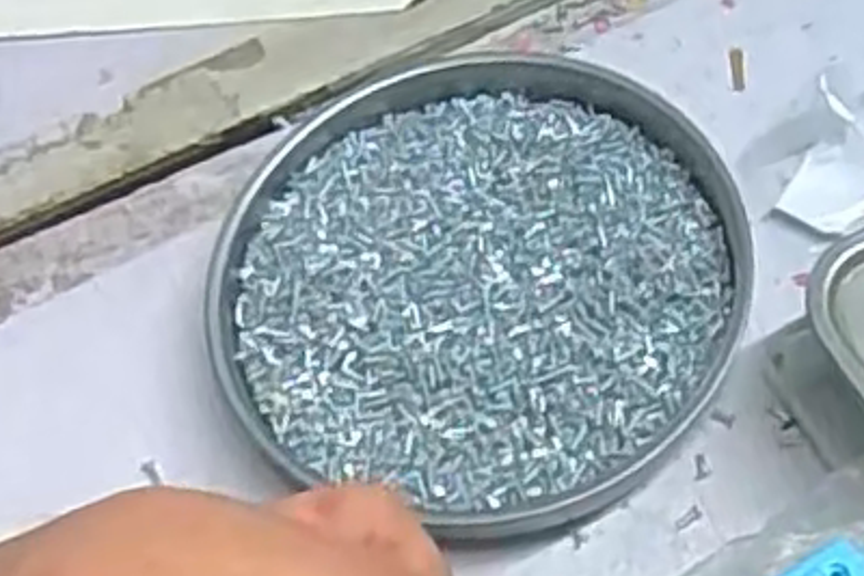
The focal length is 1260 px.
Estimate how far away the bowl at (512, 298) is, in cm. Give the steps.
Endpoints: (205, 298), (753, 298)
Real size: about 14.7 cm
Size in the image = 753 - 205 = 548 px
Distance from the camera = focal length * real size / size in the image = 1260 * 14.7 / 548 = 33.8 cm
